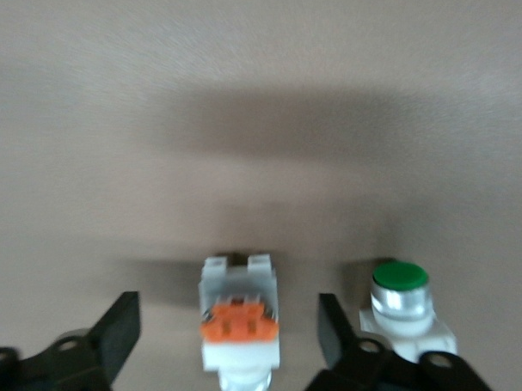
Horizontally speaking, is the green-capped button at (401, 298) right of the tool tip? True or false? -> true
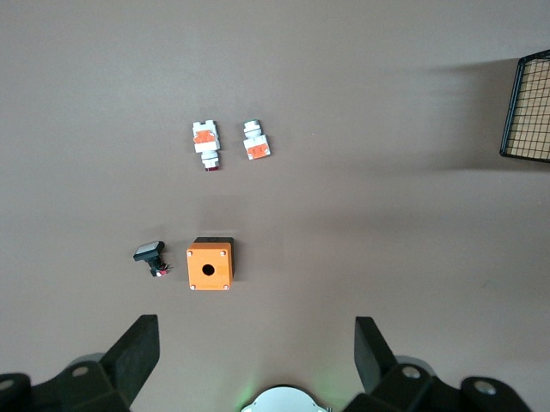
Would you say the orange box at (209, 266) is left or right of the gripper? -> left
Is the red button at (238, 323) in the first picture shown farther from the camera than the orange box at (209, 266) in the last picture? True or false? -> false
